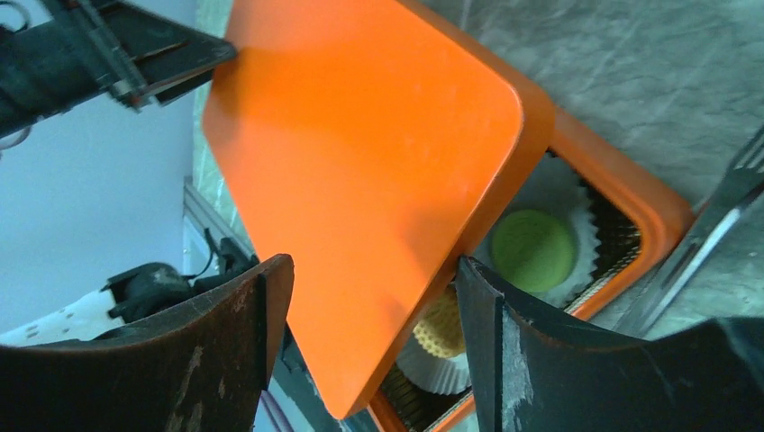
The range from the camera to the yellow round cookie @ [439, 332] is 9.6 inches.
